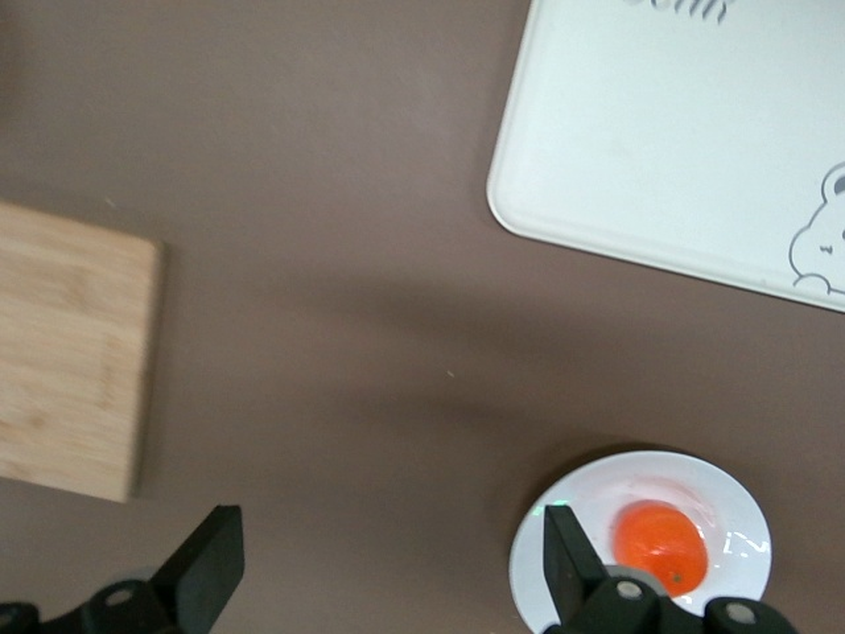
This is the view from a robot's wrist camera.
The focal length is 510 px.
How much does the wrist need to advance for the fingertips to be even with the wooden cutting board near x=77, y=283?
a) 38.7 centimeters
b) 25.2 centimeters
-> b) 25.2 centimeters
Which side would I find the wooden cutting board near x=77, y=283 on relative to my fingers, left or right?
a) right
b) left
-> b) left
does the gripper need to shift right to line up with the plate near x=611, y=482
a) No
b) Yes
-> b) Yes
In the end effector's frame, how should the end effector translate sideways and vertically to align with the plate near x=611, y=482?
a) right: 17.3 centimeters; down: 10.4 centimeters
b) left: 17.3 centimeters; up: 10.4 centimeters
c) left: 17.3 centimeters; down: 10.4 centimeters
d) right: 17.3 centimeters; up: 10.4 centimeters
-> a) right: 17.3 centimeters; down: 10.4 centimeters
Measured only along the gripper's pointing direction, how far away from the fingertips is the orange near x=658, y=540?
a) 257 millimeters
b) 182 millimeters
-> a) 257 millimeters
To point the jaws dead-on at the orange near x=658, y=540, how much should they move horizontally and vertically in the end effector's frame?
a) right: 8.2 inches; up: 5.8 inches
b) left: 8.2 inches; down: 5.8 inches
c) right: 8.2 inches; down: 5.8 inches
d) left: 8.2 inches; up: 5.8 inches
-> c) right: 8.2 inches; down: 5.8 inches
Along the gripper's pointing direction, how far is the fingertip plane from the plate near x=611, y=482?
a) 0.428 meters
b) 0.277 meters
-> b) 0.277 meters
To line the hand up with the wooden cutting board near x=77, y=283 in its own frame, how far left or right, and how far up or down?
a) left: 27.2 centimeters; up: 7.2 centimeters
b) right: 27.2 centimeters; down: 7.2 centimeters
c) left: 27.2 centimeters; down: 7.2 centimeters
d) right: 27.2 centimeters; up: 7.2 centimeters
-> a) left: 27.2 centimeters; up: 7.2 centimeters
